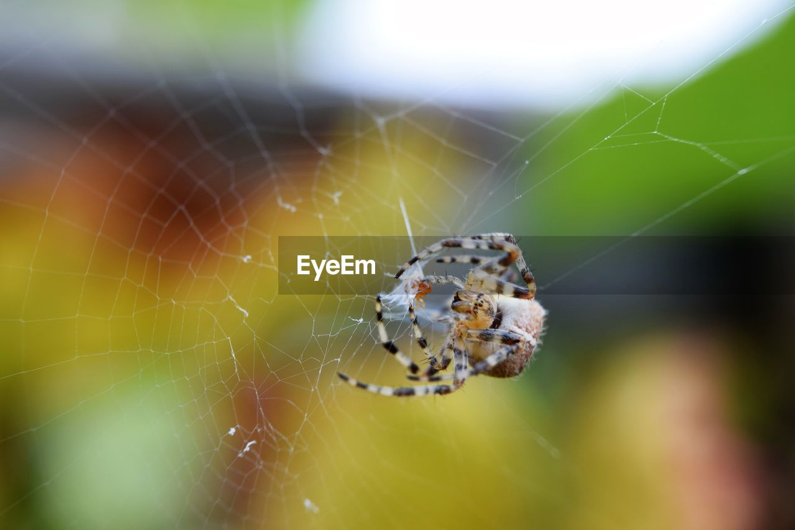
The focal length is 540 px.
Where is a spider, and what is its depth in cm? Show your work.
Pixel: (471, 319)
Edge pixels: (399, 396), (523, 257)
Size in pixels = sqrt((523 - 399)**2 + (396 - 257)**2) = 186 px
Physical size ~ 2.2 cm
Distance = focal length * physical size / size in pixels = 540 * 2.2 / 186 = 6.4 cm
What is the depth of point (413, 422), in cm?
8.1
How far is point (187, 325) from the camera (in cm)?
6.9
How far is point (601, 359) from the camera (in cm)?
8.1
